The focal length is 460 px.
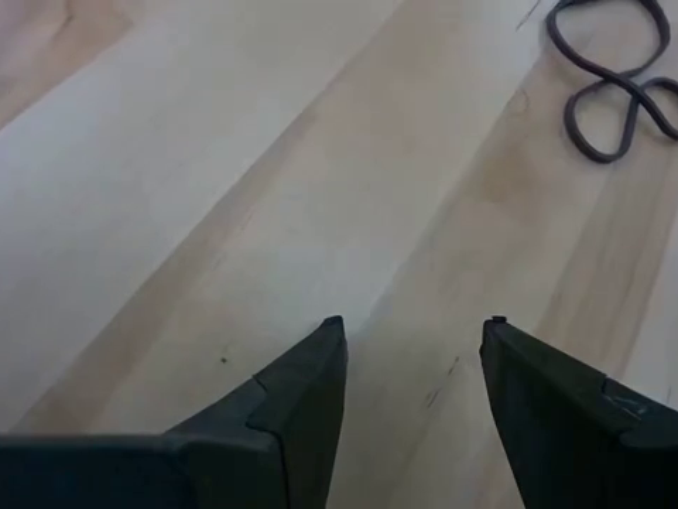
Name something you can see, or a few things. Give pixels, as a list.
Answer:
- twisted dark band (620, 77)

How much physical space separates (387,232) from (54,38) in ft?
0.301

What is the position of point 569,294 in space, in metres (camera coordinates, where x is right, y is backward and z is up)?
(0.072, -0.137, -0.013)

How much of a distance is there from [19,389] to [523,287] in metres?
0.125

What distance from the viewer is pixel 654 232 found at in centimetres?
15.3

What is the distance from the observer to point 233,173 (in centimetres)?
11.6

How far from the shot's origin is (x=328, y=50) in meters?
0.132

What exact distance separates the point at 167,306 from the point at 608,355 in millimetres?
127

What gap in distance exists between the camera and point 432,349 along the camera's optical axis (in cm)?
12.0

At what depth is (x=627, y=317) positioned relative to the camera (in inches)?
5.56

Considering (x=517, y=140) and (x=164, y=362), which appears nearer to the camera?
(x=164, y=362)

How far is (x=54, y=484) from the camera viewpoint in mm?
37

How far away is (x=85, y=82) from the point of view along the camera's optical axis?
111 millimetres

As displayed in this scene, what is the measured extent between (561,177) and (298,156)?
8.8 centimetres

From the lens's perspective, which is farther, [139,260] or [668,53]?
[668,53]

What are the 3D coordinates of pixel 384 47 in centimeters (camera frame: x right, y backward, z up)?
(1.4, -13.8, 6.3)

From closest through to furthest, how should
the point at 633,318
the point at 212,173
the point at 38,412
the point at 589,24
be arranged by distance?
the point at 38,412 < the point at 212,173 < the point at 633,318 < the point at 589,24

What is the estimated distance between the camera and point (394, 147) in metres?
0.131
